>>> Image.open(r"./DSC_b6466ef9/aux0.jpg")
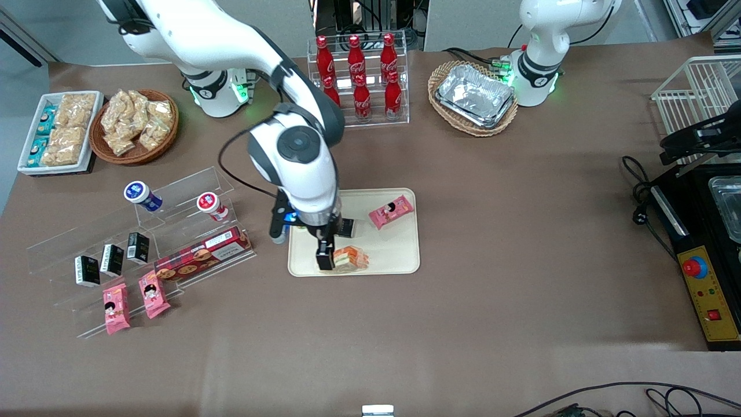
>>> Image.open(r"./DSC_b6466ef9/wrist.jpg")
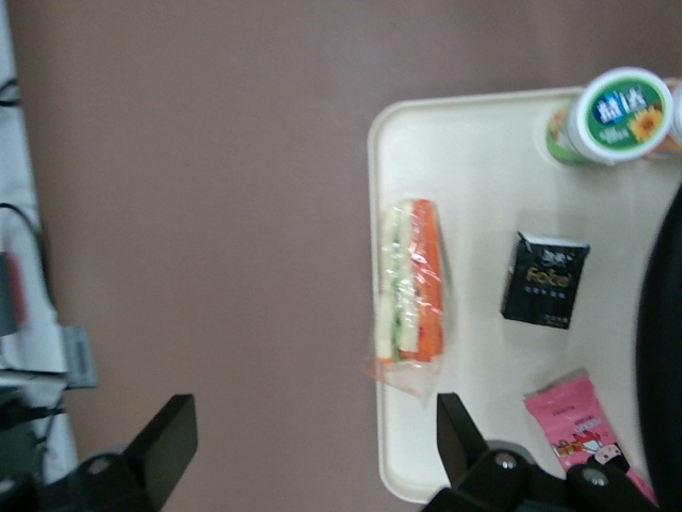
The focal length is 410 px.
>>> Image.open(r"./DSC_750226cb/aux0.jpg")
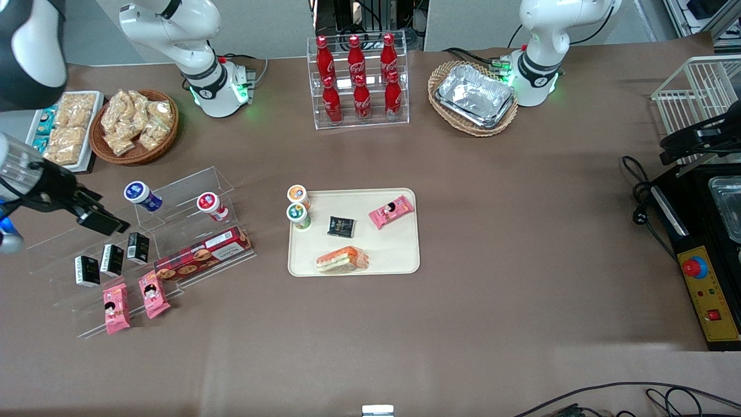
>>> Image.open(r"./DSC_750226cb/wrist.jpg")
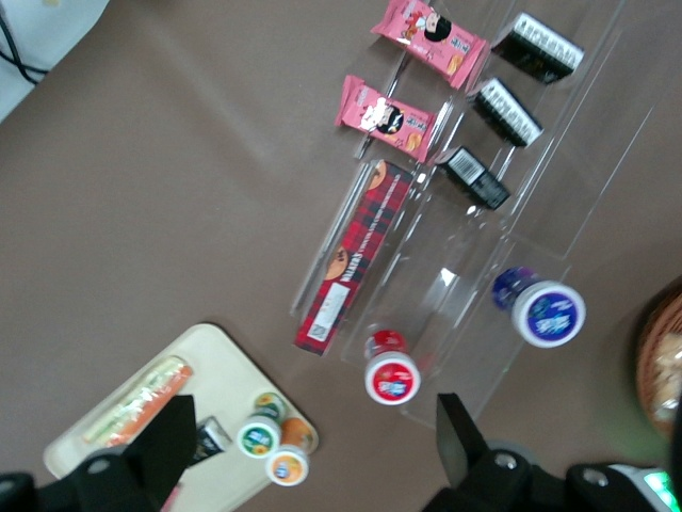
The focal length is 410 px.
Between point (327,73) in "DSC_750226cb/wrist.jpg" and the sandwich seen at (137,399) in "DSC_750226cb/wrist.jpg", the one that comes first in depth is point (327,73) in "DSC_750226cb/wrist.jpg".
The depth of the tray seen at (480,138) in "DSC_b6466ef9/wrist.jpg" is 34.8 centimetres.
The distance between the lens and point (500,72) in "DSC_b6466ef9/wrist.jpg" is 33.8 centimetres.
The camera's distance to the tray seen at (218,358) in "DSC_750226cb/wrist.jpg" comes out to 61.3 centimetres.
